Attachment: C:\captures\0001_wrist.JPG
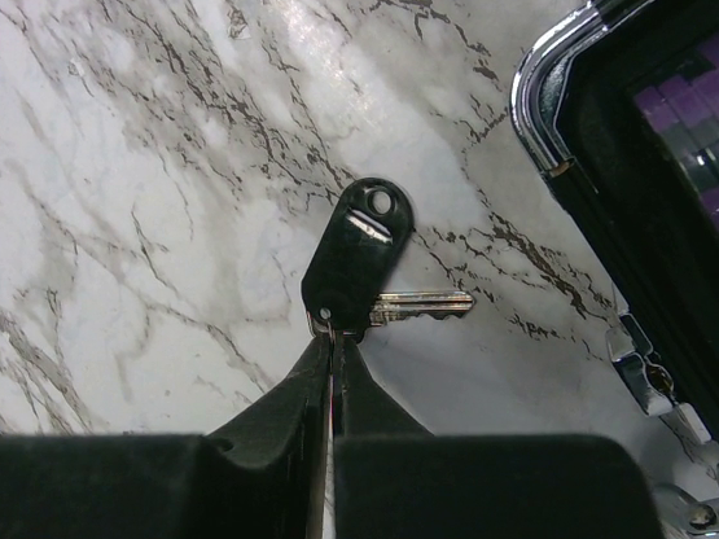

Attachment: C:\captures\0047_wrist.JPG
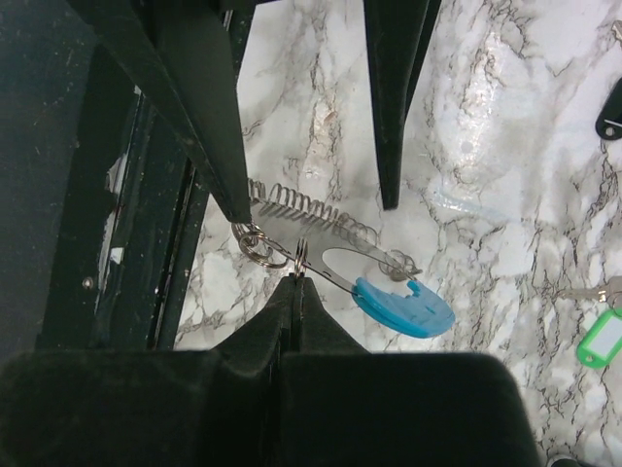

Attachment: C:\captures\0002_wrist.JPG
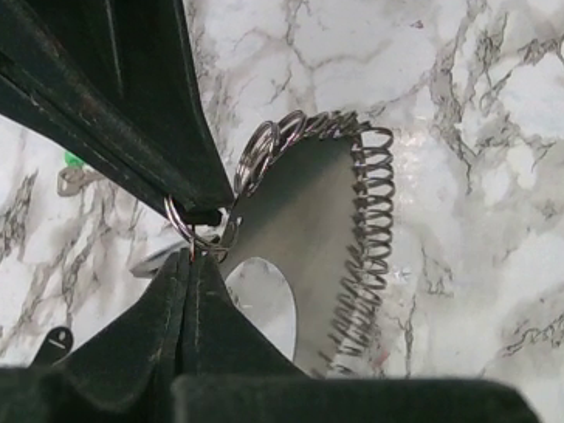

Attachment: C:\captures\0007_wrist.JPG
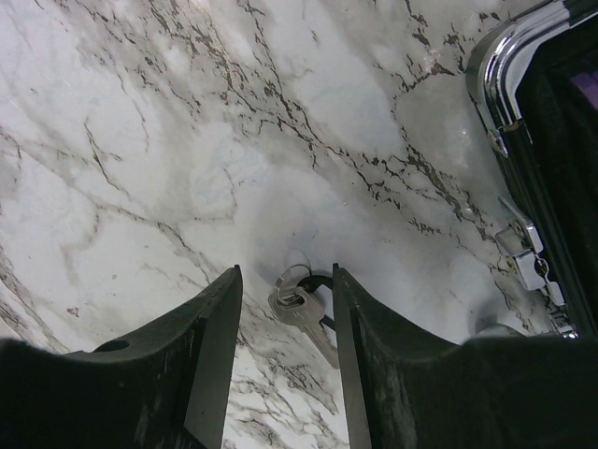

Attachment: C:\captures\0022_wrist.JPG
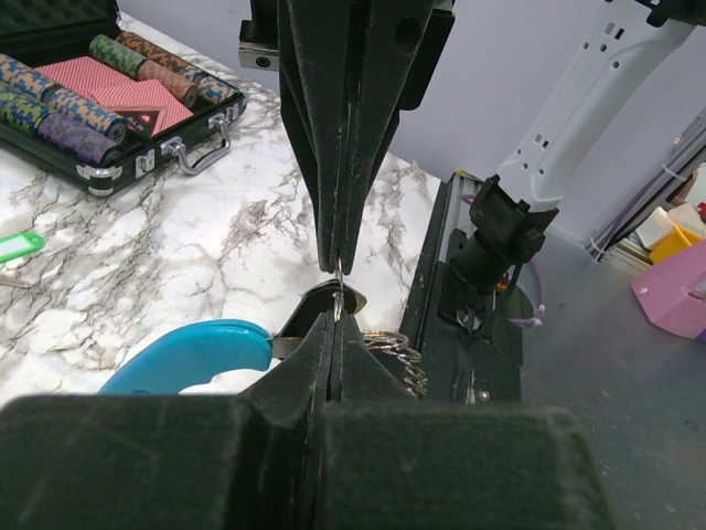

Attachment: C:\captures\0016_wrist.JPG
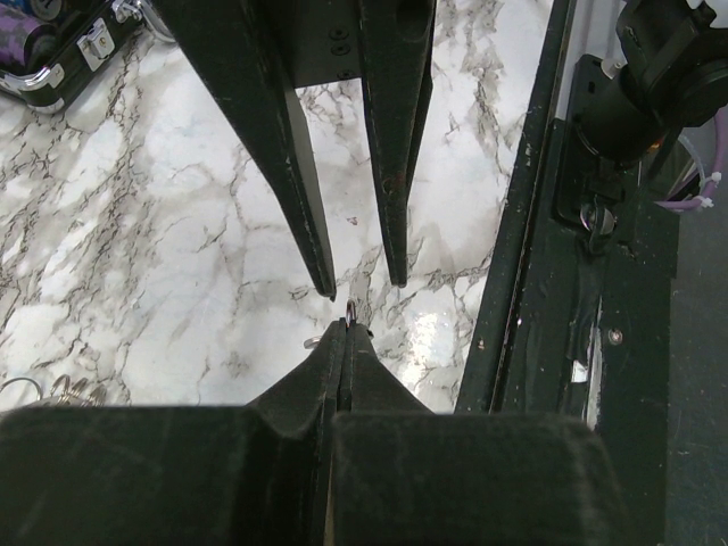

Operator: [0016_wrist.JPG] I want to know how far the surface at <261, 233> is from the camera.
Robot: 31.0 centimeters.
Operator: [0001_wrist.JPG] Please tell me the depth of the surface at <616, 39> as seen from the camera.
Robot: 7.7 centimeters.
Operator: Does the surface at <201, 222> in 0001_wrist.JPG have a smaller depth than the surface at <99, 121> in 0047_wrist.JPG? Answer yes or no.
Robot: Yes.
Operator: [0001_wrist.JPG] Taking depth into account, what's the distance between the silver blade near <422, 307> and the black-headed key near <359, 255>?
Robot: 2.3 centimeters.
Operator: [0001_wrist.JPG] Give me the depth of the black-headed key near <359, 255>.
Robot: 14.4 centimeters.
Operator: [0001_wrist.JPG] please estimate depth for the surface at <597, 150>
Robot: 7.7 centimeters.
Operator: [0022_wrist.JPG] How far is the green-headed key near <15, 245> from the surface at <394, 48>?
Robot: 37.6 centimeters.
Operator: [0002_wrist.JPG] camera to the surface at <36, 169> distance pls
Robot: 45.9 centimeters.
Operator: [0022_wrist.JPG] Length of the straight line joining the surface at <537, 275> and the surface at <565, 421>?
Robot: 67.5 centimeters.
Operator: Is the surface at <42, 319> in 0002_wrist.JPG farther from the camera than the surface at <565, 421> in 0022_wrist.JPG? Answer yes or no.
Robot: Yes.
